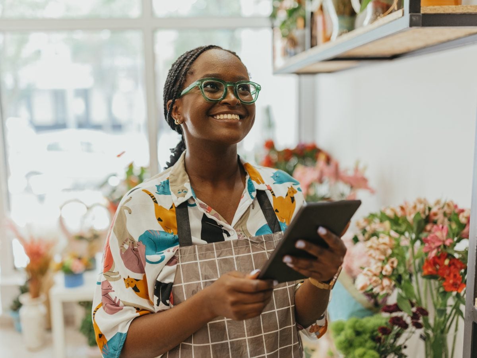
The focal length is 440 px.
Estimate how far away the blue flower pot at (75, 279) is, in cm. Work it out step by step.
Edges: (64, 280), (83, 280)
Physical span ≈ 11.6 cm
Span in the image = 83 − 64 = 19 px
Depth = focal length × physical span ÷ span in the image = 440 × 11.6 ÷ 19 = 268.6 cm
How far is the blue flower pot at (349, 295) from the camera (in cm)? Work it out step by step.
Edges: (343, 269), (343, 320)
Physical span ≈ 18.4 cm
Span in the image = 320 − 269 = 51 px
Depth = focal length × physical span ÷ span in the image = 440 × 18.4 ÷ 51 = 158.7 cm
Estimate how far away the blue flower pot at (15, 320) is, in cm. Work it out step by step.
Edges: (14, 310), (17, 332)
Physical span ≈ 15.7 cm
Span in the image = √((17 − 14)² + (332 − 310)²) = 22 px
Depth = focal length × physical span ÷ span in the image = 440 × 15.7 ÷ 22 = 314.0 cm
